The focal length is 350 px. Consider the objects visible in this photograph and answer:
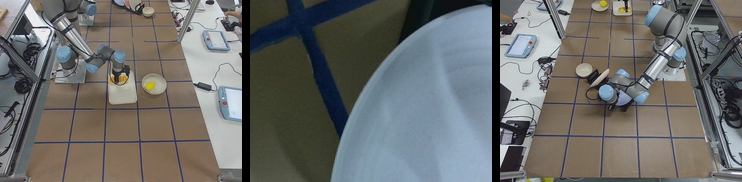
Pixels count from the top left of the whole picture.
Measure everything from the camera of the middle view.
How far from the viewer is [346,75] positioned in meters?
0.19

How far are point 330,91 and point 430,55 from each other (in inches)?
2.21

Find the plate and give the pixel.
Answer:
(457,133)

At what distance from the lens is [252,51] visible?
0.17 m

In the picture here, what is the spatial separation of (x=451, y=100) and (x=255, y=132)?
106 mm

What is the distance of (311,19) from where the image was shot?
0.582 ft

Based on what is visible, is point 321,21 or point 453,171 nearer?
point 321,21

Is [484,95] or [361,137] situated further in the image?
[484,95]

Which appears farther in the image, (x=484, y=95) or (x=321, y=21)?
(x=484, y=95)

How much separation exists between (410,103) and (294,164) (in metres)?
0.07

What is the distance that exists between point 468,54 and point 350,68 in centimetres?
6.4

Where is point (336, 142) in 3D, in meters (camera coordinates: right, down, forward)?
(-0.019, 0.028, 0.192)

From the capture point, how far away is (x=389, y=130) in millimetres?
184

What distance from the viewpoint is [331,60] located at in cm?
18.4

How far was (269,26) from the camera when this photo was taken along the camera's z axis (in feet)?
0.56

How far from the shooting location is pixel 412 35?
17.4 cm

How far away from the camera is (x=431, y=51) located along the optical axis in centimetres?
18.1

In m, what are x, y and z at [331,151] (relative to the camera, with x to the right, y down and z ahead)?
(-0.022, 0.033, 0.192)
